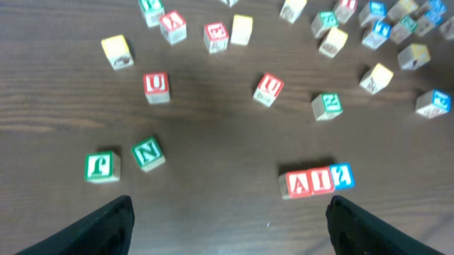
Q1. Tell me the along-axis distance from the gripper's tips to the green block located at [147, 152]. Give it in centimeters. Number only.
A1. 16.2

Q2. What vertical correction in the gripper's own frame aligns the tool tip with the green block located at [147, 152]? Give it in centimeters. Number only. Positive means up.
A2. -7.4

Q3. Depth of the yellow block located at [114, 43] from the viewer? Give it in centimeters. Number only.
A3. 31.5

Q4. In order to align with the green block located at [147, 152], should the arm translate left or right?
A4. left

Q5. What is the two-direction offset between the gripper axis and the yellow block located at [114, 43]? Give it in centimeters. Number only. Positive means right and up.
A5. [-15.6, 3.8]

